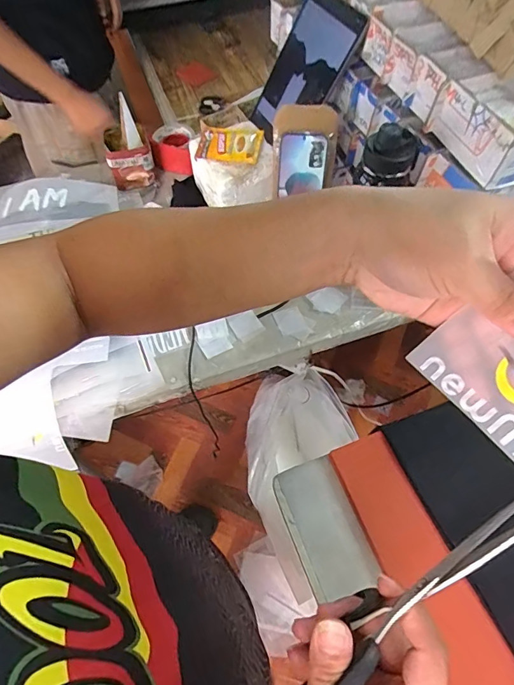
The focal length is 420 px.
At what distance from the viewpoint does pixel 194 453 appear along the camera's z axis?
141.9 centimetres

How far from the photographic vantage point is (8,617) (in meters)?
0.173

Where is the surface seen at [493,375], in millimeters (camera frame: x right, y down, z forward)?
(128, 18, 228)

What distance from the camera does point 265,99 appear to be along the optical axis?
0.835m

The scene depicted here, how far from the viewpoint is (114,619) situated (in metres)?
0.232

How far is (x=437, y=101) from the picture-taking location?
55.7 centimetres

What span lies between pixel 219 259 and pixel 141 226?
0.218ft

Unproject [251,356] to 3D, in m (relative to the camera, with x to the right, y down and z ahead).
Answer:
(-0.009, 0.024, 0.706)

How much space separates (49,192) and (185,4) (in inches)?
36.30

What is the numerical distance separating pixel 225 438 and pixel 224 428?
0.032 metres

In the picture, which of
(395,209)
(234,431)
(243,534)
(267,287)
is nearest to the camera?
(395,209)

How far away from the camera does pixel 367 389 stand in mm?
1524

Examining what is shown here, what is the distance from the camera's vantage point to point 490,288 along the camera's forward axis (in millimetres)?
207

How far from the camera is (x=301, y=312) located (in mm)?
740

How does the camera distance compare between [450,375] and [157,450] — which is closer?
[450,375]

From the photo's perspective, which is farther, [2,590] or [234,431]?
[234,431]

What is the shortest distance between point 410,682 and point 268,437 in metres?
0.644

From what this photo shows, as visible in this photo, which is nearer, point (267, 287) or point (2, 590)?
point (2, 590)

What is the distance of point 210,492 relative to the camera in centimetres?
130.8

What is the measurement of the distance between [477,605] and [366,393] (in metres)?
1.095

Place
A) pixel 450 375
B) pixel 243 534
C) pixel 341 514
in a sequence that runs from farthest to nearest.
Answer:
pixel 243 534, pixel 341 514, pixel 450 375

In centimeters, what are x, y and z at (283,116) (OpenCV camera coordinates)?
(4.2, -36.2, 67.4)

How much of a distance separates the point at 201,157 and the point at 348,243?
0.631 m
